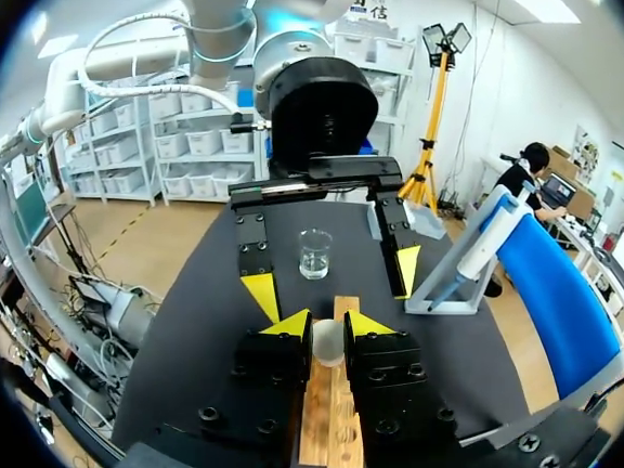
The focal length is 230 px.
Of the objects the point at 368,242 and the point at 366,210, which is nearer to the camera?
the point at 368,242

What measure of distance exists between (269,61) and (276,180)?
0.126 meters

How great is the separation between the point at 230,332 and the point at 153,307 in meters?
1.240

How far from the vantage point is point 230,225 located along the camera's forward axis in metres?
0.603

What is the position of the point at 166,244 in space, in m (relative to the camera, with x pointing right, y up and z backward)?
(-1.246, -0.093, -1.665)

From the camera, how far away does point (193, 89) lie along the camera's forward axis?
17.2cm

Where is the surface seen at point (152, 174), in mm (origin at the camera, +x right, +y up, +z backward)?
(-1867, 662, -2113)

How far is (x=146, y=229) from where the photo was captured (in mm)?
1813

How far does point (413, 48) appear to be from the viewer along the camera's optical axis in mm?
1177

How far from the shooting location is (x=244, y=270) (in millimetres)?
137

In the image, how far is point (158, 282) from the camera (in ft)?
4.390

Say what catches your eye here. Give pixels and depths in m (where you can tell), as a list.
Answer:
- pipette [482, 242]: 0.216 m
- glass beaker [315, 254]
- short whitish stopper [327, 346]

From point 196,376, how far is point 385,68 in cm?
192.7

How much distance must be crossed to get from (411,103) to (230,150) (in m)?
1.595

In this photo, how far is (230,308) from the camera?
1.279ft

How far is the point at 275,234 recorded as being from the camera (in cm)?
58.1

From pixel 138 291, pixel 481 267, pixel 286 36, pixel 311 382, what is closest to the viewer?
pixel 286 36

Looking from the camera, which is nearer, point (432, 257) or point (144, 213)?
point (432, 257)
